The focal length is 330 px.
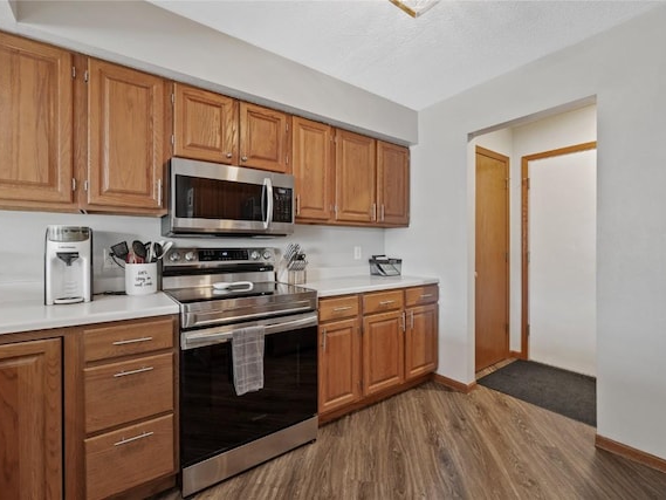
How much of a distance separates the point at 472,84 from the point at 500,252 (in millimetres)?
1687

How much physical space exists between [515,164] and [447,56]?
182 cm

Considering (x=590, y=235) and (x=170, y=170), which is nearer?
(x=170, y=170)

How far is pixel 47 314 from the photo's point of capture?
1353mm

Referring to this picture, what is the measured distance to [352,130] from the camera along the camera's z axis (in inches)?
108

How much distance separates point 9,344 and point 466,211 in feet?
9.32

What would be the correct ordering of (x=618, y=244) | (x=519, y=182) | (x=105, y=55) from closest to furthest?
(x=105, y=55)
(x=618, y=244)
(x=519, y=182)

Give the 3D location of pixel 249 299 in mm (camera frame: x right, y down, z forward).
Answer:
(-451, 265, 1775)

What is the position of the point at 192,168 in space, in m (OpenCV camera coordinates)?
(-0.81, -0.47, 1.89)

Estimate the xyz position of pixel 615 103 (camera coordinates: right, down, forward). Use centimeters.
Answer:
(164, -85, 199)

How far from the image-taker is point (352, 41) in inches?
80.9

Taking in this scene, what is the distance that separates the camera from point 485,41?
6.84 ft

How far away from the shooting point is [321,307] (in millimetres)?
2153

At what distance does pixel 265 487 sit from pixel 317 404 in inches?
21.4

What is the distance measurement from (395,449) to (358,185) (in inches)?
75.3

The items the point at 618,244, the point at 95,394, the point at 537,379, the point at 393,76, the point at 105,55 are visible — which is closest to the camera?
the point at 95,394

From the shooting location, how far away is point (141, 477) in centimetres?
148

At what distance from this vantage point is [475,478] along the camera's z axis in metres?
1.76

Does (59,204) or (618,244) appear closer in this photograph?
(59,204)

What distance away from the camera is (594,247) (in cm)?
309

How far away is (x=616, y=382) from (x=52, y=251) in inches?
123

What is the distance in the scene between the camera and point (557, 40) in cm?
210

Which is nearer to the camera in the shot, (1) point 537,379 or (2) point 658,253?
(2) point 658,253
